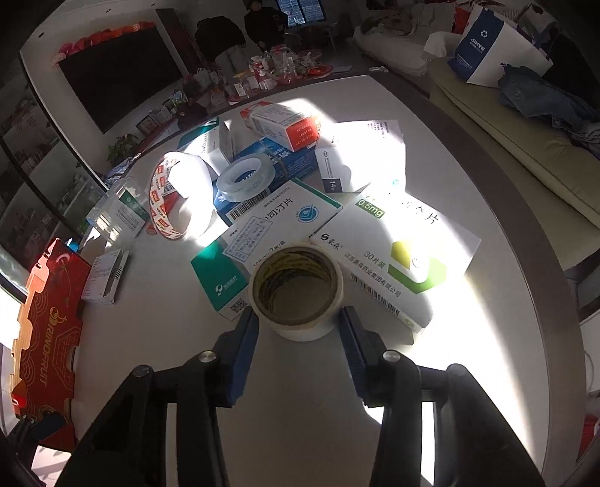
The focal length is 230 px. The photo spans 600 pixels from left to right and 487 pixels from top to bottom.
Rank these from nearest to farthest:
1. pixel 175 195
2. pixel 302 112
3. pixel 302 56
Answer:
pixel 302 112
pixel 175 195
pixel 302 56

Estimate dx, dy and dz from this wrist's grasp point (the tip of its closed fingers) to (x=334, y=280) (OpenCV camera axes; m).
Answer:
(0.014, -0.023, -0.028)

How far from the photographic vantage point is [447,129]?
188 mm

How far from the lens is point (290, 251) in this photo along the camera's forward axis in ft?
0.374

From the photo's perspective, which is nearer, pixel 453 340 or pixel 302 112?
pixel 453 340

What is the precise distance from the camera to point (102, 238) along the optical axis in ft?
0.952

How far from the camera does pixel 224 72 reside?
101.89 inches

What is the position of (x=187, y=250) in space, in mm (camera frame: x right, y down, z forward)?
(-103, 0, 195)

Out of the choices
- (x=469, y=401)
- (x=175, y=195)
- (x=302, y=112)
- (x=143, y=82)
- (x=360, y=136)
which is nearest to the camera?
(x=469, y=401)

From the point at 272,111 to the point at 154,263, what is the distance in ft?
0.628

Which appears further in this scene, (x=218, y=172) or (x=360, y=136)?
(x=218, y=172)

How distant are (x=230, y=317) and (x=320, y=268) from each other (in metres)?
0.068

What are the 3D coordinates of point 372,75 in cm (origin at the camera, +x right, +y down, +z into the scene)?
(14.8, -35.9, 35.0)

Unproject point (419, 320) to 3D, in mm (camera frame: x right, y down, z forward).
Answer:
(57, 33, 96)

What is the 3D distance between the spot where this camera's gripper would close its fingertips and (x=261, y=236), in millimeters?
58

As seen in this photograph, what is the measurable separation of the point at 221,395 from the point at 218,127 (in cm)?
23.2

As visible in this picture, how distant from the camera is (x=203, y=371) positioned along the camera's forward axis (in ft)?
0.209

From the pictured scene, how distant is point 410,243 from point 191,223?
187mm

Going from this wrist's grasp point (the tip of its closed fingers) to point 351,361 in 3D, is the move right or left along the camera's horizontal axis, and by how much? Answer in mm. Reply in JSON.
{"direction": "right", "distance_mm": 19}

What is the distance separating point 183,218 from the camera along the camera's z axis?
0.215m

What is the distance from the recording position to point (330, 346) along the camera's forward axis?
0.383ft

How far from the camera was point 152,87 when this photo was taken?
71.62 inches

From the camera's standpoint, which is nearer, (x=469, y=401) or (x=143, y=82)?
(x=469, y=401)

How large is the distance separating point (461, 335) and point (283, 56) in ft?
4.949

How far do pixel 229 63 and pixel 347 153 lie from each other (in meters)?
3.794

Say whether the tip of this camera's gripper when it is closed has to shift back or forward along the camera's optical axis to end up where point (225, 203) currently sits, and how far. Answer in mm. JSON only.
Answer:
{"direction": "forward", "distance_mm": 43}

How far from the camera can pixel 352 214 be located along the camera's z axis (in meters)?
0.140
